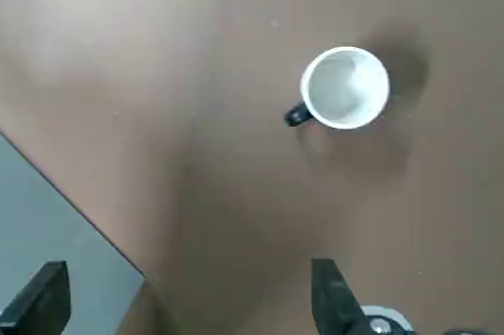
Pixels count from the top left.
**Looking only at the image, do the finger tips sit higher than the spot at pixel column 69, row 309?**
yes

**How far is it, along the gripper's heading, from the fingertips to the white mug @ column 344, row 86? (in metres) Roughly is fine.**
0.41

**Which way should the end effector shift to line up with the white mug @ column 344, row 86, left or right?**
right

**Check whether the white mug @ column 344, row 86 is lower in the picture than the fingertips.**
no

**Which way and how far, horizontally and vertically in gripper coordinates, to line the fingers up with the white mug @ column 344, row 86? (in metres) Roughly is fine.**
right: 0.18; up: 0.05

